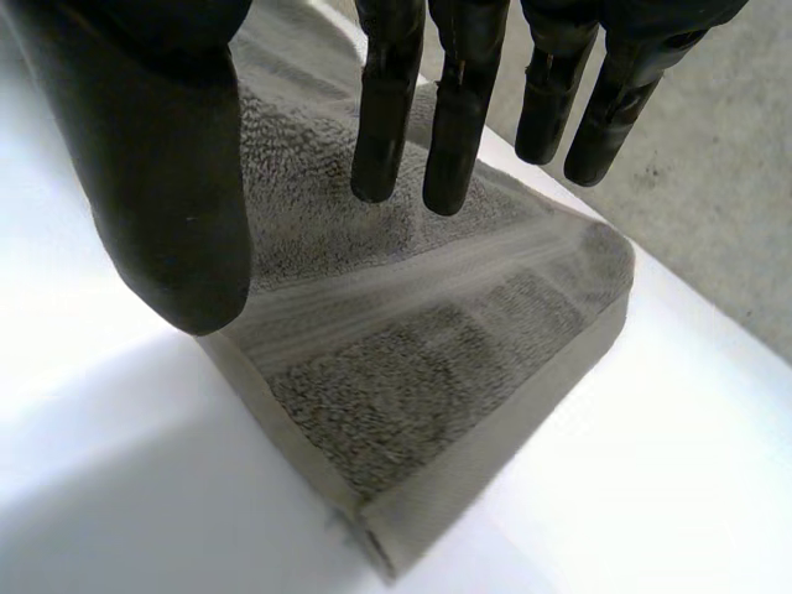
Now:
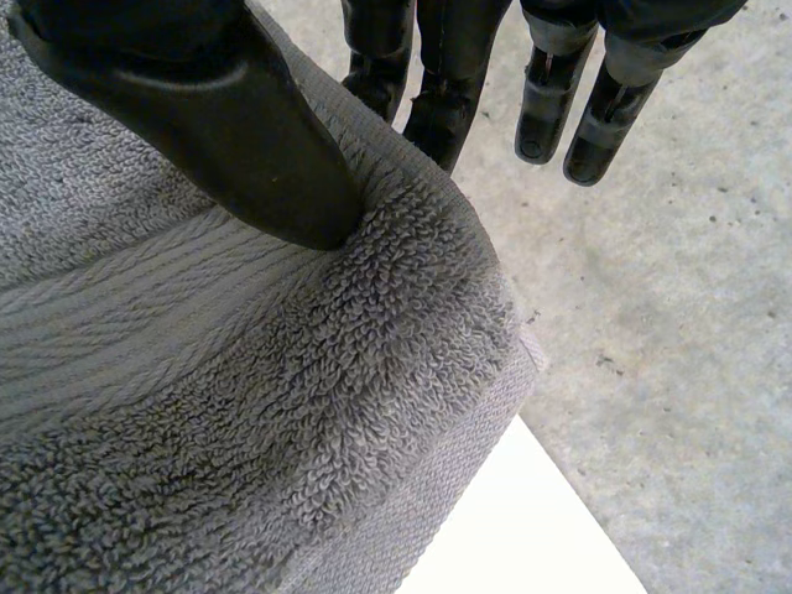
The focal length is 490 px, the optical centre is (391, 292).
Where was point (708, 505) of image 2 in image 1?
out of view
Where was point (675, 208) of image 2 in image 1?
out of view
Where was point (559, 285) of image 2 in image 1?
[767, 205]
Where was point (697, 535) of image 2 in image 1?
out of view
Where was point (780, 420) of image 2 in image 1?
out of view
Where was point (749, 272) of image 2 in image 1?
out of view
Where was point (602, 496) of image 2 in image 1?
out of view
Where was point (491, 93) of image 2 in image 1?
hidden
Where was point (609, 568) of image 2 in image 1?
out of view
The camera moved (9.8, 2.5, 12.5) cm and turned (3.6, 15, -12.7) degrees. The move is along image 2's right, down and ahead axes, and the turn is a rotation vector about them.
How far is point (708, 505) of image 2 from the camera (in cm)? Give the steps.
In image 1: out of view, so can't triangulate
Depth by eye ≈ 46.3 cm
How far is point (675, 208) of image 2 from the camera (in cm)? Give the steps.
In image 1: out of view, so can't triangulate
Depth by eye ≈ 45.9 cm
